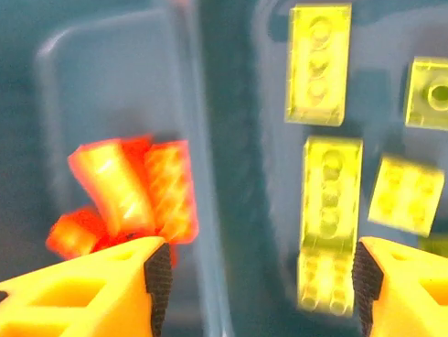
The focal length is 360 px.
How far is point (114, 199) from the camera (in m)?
0.231
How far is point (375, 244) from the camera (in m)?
0.084
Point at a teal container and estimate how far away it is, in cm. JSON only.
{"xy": [80, 52], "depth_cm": 25.7}
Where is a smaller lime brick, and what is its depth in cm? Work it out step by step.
Location: (444, 87)
Endpoints: (440, 129), (447, 59)
Span in the image = sqrt((447 - 440)**2 + (129 - 59)**2) = 70 px
Actual span ~ 3.4 cm
Distance = focal length * actual span / span in the image = 360 * 3.4 / 70 = 17.5 cm
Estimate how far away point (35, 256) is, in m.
0.254
